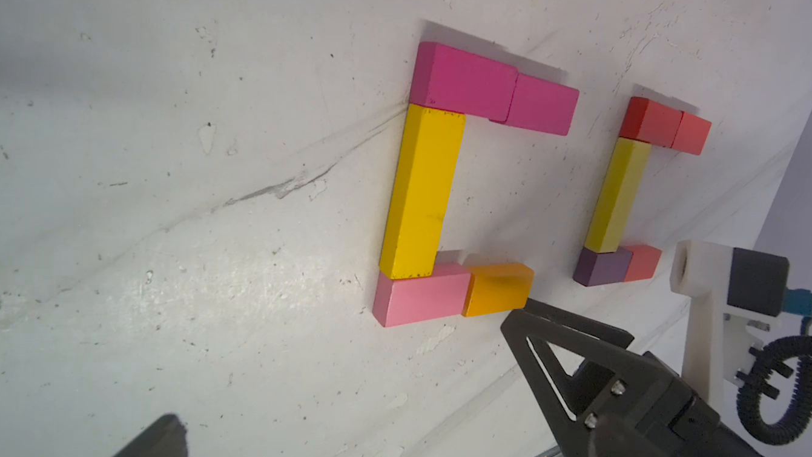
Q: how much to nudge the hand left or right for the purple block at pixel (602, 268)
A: Just about 17.7 cm to the right.
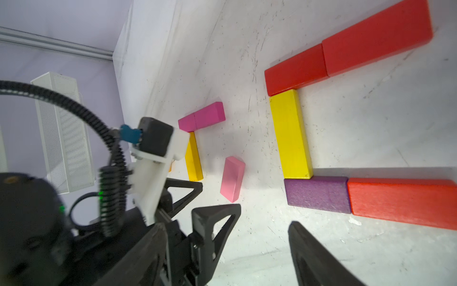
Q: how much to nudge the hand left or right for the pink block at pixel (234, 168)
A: Just about 1.1 cm to the right.
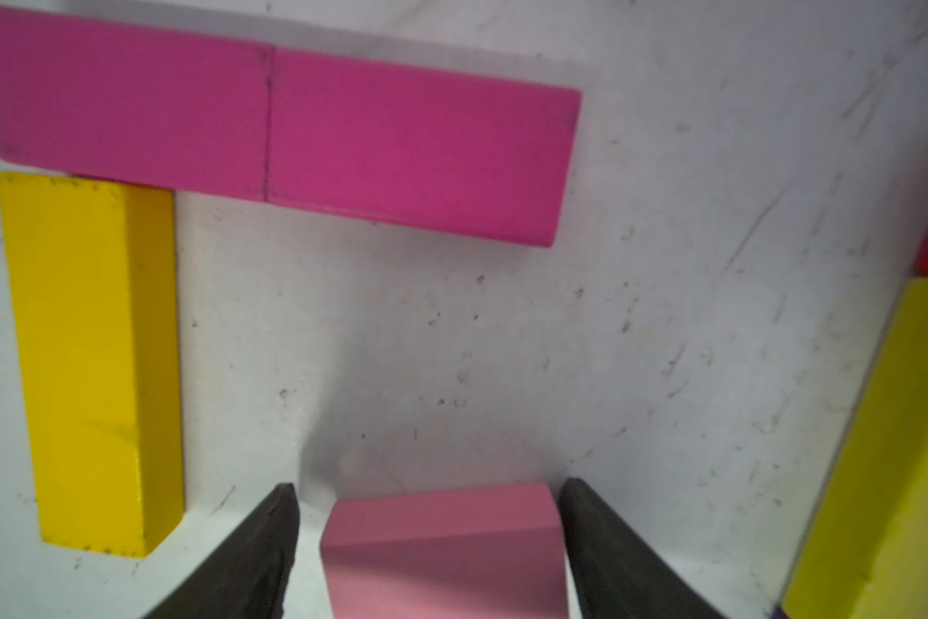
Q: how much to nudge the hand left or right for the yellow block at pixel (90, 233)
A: Just about 7.8 cm to the left.
